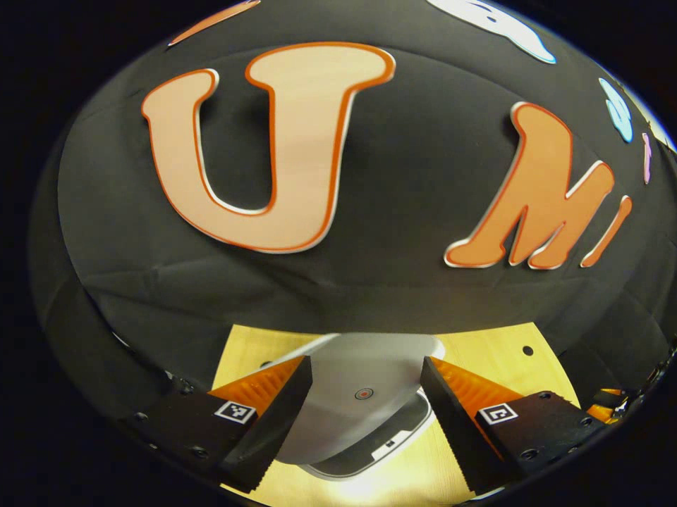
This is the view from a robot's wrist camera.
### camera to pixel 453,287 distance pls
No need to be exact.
396 mm

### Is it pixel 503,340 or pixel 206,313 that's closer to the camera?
pixel 206,313

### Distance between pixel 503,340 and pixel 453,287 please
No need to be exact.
508 mm

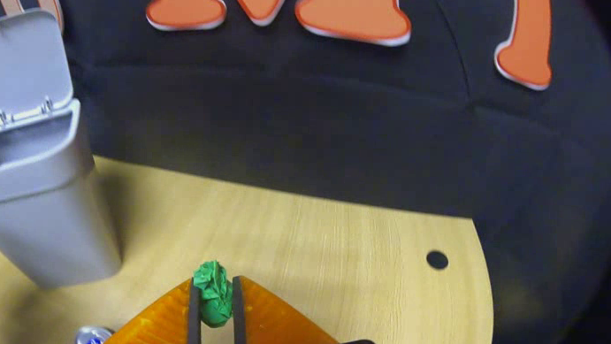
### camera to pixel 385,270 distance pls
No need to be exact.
546 mm

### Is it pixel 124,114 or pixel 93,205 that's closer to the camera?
pixel 93,205

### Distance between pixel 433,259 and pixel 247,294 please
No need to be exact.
600 mm

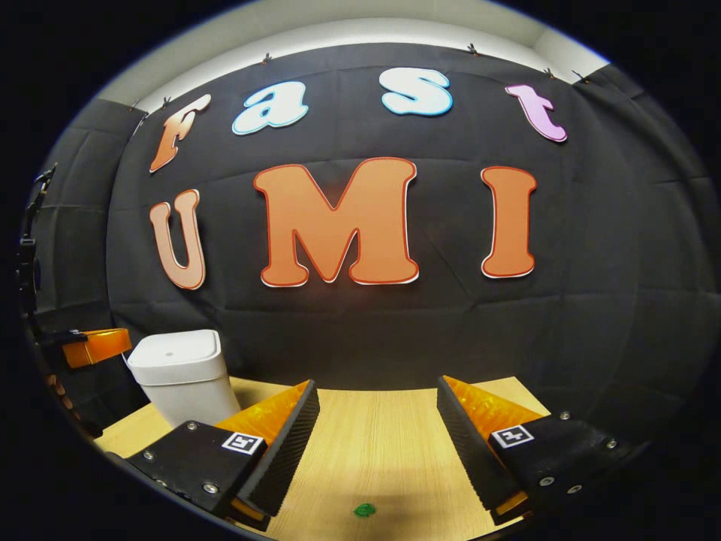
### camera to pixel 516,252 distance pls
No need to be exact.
570 mm

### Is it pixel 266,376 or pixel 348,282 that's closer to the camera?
pixel 348,282

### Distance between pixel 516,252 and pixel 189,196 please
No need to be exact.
972 mm

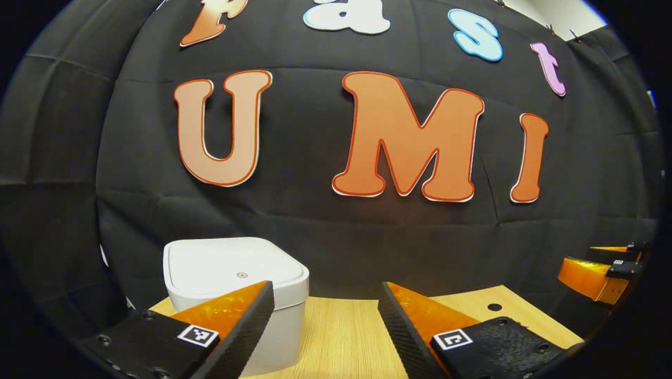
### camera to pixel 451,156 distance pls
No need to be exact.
492 mm

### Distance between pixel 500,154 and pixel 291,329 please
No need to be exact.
673 mm

